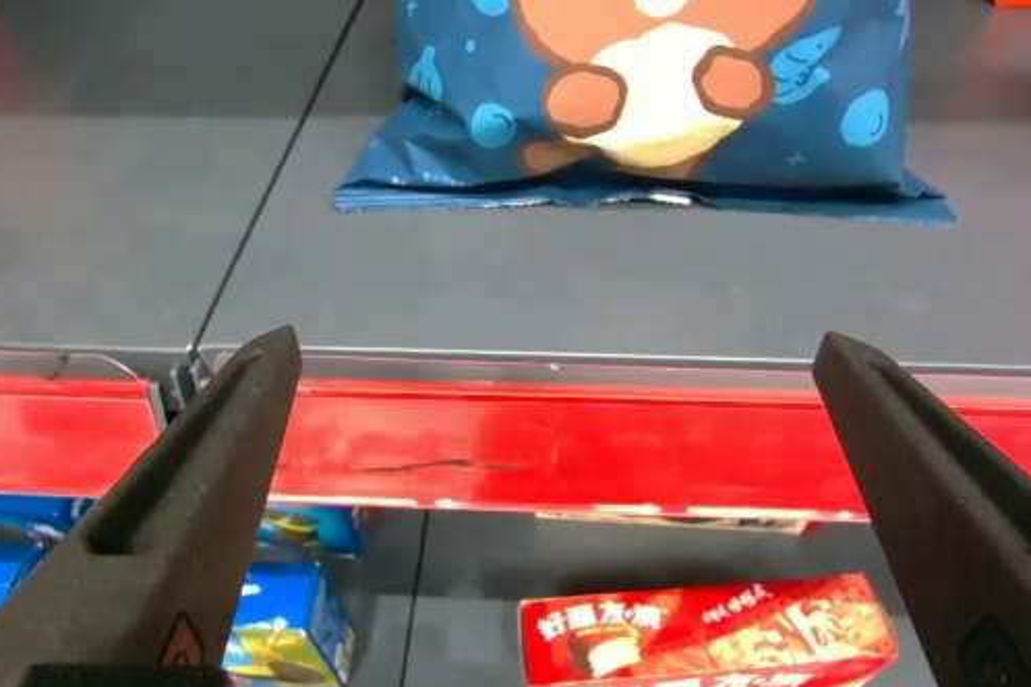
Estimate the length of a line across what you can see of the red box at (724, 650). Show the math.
Actual size ≈ 24.5 cm
Opposite edges: (527, 667), (892, 637)
Size in the image = √((892 - 527)² + (667 - 637)²) = 366 px
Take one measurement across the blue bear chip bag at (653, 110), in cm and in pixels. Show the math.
Actual size ≈ 17.0 cm
Opposite edges: (398, 110), (905, 110)
Size in the image = 905 - 398 = 507 px
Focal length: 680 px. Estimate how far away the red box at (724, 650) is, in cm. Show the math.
Depth = focal length · actual size / size in the image = 680 · 24.5 / 366 = 45.5 cm
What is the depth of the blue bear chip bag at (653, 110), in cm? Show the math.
Depth = focal length · actual size / size in the image = 680 · 17.0 / 507 = 22.8 cm
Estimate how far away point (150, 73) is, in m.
0.319
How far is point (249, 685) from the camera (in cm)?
52.1
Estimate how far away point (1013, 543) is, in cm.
7.8
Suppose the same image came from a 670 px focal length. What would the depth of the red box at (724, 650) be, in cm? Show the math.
Depth = focal length · actual size / size in the image = 670 · 24.5 / 366 = 44.8 cm
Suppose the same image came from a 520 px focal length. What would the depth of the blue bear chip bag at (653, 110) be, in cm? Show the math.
Depth = focal length · actual size / size in the image = 520 · 17.0 / 507 = 17.4 cm
